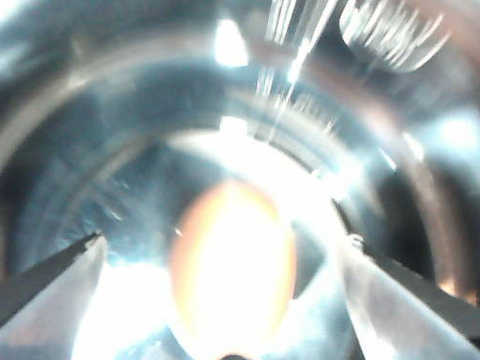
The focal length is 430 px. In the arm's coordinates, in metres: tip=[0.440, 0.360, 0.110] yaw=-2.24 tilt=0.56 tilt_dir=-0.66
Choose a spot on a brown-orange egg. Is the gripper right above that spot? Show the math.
Brown-orange egg: at (232, 267)
Where the gripper would land: (227, 243)
Offset right in the picture ≈ 0.002 m
Offset up in the picture ≈ -0.010 m
Picture right, in the arm's axes = (cos(yaw), sin(yaw)) = (cos(-2.24), sin(-2.24)) = (-0.620, -0.784)
Picture up, in the arm's axes = (-sin(yaw), cos(yaw)) = (0.784, -0.620)
Move = offset right × picture right + offset up × picture up = 0.002 × (-0.620, -0.784) + (-0.010) × (0.784, -0.620) = (-0.009, 0.005) m
Target = tip + move = (0.440, 0.360) + (-0.009, 0.005) = (0.431, 0.365) m
Distance to move = √((-0.009)² + 0.005²) = 0.010 m
Lined up (within 0.02 m)? 0.010 < 0.02, so yes
